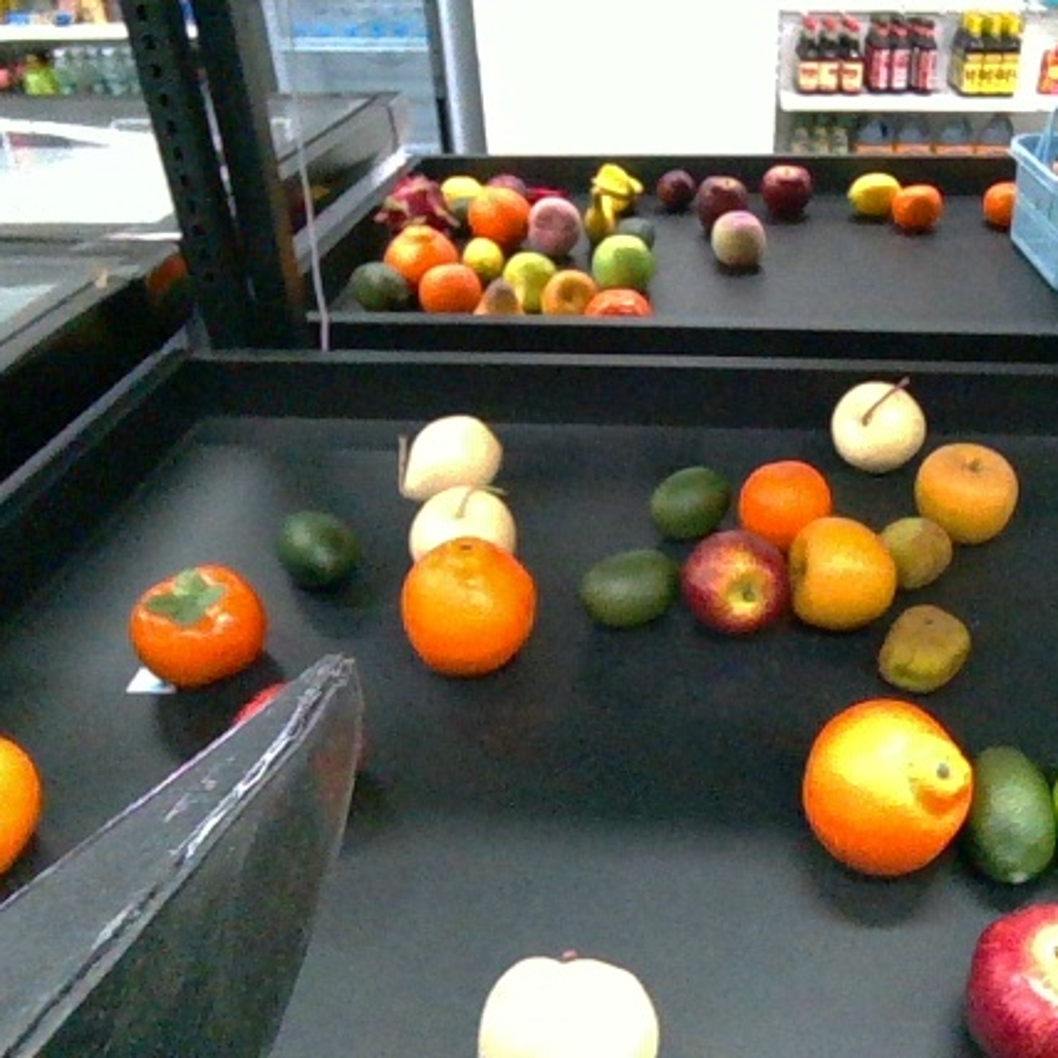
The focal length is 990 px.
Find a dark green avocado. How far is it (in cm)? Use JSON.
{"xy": [1012, 816], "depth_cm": 57.3}
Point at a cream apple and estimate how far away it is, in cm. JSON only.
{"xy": [568, 1014], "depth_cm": 44.6}
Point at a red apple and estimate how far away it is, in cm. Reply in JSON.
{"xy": [1056, 987], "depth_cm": 46.1}
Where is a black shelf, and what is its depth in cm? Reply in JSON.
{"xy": [625, 836], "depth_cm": 60.7}
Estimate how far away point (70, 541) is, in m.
0.859
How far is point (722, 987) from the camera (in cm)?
52.5
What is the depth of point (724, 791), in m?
0.635
